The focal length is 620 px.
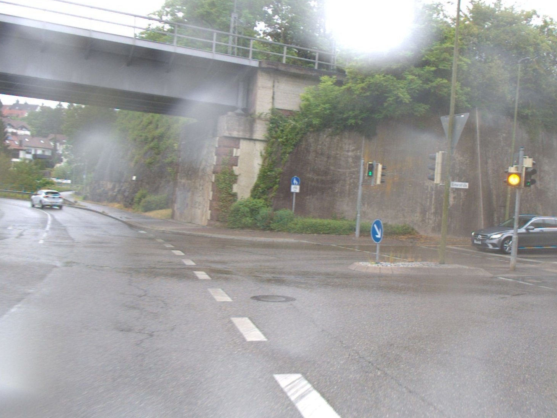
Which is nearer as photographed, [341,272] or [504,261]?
[341,272]

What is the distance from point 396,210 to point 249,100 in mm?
9736

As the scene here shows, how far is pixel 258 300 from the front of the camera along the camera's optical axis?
10.7 m

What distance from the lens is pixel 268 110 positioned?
1252 inches

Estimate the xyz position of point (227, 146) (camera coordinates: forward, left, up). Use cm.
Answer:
(3120, 257, 299)

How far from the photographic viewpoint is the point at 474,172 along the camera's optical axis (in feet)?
93.2

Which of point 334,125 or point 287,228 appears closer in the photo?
point 287,228

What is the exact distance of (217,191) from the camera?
31185 millimetres

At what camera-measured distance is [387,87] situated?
28617 mm

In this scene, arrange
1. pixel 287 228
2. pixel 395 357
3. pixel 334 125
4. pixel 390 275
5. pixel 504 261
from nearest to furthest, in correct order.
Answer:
pixel 395 357 → pixel 390 275 → pixel 504 261 → pixel 287 228 → pixel 334 125

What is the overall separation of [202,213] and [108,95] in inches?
299

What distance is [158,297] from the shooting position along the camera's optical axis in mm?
10570

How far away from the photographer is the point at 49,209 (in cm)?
5048

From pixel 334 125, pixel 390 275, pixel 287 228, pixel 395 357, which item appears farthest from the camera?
pixel 334 125

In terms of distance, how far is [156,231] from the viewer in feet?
99.7

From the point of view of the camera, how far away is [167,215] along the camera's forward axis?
136 feet

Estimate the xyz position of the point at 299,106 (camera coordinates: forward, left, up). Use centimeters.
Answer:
(3251, -112, 512)

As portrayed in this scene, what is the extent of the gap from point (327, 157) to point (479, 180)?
7260mm

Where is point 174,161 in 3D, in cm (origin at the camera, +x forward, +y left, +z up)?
(4679, 782, 339)

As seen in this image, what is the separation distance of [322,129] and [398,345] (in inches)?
938

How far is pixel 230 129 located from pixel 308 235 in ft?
23.5

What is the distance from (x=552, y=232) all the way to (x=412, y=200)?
653cm

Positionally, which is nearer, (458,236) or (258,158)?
(458,236)
